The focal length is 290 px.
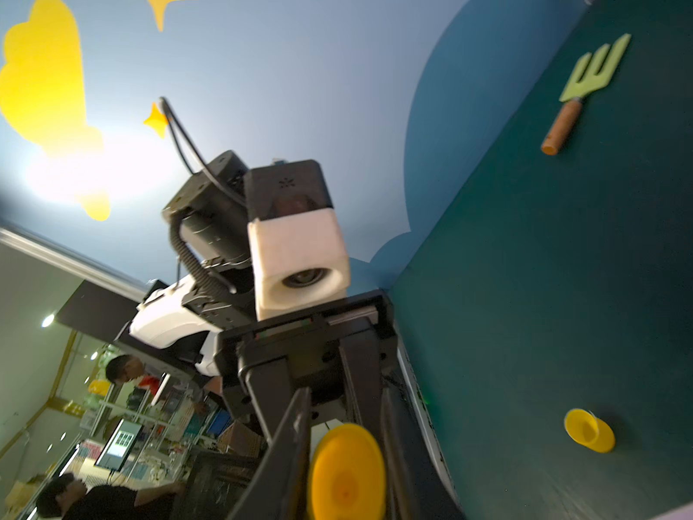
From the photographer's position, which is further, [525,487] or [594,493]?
[525,487]

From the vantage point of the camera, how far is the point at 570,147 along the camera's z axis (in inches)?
16.83

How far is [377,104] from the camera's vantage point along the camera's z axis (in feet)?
1.863

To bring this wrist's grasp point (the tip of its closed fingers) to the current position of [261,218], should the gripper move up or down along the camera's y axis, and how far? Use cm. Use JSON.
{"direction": "up", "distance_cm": 6.0}

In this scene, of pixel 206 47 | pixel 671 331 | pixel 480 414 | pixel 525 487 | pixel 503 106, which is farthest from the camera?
pixel 503 106

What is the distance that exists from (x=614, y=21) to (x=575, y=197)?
29.9 cm

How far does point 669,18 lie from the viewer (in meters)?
0.371

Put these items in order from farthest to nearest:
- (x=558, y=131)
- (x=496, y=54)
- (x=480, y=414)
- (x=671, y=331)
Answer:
1. (x=496, y=54)
2. (x=558, y=131)
3. (x=480, y=414)
4. (x=671, y=331)

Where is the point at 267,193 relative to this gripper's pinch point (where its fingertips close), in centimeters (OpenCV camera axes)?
(-3.2, -7.0, 1.2)

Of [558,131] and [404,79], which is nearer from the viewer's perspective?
[558,131]

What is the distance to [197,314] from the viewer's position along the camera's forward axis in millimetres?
280

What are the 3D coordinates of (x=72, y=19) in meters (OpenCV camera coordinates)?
(-0.487, -0.396, 0.475)

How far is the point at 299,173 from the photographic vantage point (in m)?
0.112

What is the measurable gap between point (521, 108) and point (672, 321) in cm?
44.7

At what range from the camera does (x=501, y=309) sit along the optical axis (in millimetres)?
420

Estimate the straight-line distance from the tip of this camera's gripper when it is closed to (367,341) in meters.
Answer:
0.059

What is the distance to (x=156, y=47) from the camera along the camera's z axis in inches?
19.74

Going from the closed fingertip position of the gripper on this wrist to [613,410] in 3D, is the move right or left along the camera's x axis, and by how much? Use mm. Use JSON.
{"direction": "right", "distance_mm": 235}

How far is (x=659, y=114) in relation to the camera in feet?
1.107

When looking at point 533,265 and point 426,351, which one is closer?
point 533,265

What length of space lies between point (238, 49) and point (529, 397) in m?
0.671

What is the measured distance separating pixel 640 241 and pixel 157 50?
29.86 inches

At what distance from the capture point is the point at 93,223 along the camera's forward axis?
0.632 m

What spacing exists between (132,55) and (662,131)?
2.625 feet

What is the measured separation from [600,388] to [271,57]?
647 mm

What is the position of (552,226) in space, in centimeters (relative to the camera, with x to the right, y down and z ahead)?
(27.9, -4.3, 40.2)

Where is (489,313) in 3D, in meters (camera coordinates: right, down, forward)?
(0.206, 0.071, 0.434)
